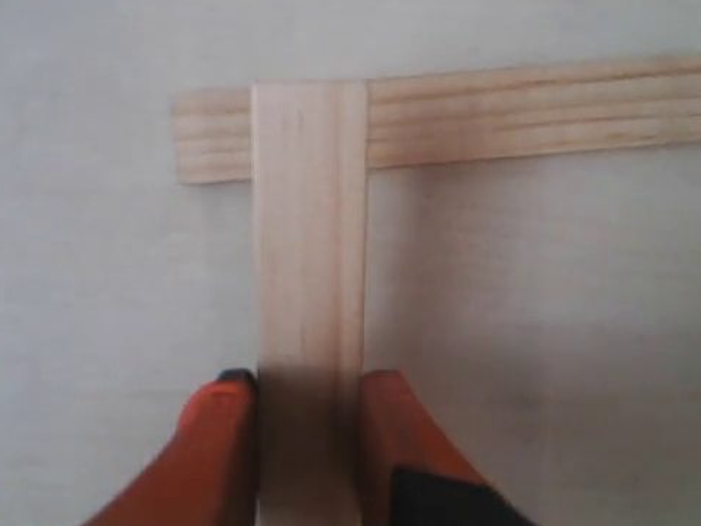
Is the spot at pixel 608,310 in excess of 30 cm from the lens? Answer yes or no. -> No.
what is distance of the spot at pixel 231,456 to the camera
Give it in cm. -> I'd estimate 9 cm.
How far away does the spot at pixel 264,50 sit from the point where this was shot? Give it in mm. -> The spot at pixel 264,50 sits about 143 mm away.
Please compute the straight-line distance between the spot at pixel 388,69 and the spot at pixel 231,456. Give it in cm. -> Straight line: 9 cm.
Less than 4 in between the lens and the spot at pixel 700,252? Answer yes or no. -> No.
